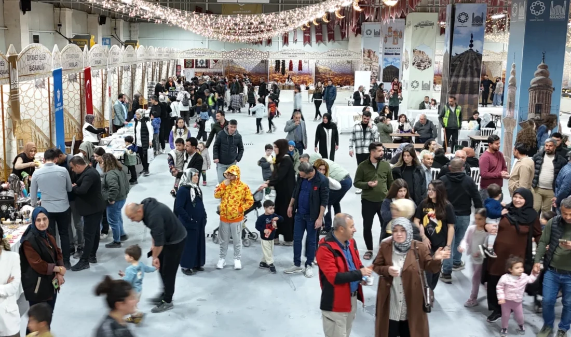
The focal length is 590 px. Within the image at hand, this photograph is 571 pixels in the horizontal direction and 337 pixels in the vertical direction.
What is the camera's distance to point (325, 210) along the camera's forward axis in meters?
6.77

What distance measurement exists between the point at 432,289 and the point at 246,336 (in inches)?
75.0

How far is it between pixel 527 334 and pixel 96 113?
12500 millimetres

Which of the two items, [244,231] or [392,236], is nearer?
[392,236]

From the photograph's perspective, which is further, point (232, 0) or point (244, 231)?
point (232, 0)

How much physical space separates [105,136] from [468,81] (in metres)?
9.66

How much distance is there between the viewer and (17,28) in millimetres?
20797

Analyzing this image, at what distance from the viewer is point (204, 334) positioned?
551 cm

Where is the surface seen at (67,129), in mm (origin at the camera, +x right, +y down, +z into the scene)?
(-4876, -875, 13227)

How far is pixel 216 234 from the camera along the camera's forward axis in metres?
8.09

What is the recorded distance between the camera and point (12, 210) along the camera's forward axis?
6.86 metres

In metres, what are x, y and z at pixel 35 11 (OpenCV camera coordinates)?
(-9.72, -6.09, 22.97)

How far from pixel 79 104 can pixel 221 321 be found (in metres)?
9.49

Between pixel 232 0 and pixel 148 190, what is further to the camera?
pixel 232 0

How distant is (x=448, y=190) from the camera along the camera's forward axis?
21.1ft

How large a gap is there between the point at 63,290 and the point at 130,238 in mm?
1829

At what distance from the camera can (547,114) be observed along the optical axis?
12.1 meters

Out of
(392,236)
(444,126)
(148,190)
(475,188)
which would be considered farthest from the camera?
(444,126)

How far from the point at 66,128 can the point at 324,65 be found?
2355cm

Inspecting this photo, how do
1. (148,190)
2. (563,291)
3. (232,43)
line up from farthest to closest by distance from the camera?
(232,43) → (148,190) → (563,291)

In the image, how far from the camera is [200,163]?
8227 mm

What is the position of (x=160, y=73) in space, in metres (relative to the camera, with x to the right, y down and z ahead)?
(-5.67, -4.31, 26.78)

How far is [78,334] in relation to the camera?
5.45 metres
